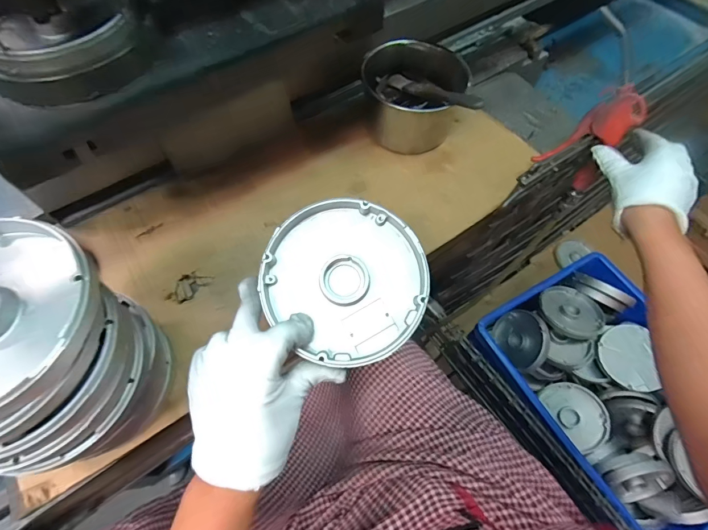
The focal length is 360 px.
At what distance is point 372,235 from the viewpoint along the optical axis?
0.327m

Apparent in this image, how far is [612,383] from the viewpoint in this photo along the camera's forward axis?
0.791 meters

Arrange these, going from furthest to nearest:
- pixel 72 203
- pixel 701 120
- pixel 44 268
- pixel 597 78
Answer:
1. pixel 701 120
2. pixel 597 78
3. pixel 72 203
4. pixel 44 268

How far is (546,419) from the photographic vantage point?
72.6 cm

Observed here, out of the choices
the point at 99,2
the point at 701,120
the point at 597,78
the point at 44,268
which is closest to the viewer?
the point at 44,268

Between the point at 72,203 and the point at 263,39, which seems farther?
the point at 72,203

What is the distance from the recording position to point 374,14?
1.403 feet

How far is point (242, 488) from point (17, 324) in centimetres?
18.7

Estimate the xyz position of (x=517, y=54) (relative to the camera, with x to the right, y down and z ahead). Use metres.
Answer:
(0.302, -0.389, 0.666)

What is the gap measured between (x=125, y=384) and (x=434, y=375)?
368 mm

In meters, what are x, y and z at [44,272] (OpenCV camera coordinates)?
(-0.222, 0.005, 0.258)

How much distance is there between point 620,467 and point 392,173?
0.744 meters

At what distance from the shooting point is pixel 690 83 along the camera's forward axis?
41.72 inches

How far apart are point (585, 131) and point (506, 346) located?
520 millimetres

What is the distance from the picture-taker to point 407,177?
1.710 ft

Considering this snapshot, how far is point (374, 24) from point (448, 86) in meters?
0.148

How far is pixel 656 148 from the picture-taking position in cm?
40.5

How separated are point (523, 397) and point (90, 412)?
74.6 centimetres

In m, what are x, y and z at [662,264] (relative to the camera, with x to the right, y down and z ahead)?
(0.309, 0.000, 0.360)

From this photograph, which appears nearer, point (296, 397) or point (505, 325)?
point (296, 397)

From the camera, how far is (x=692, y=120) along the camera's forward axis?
1.046 m

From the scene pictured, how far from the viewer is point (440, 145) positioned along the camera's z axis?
0.557 metres

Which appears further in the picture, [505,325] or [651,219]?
[505,325]
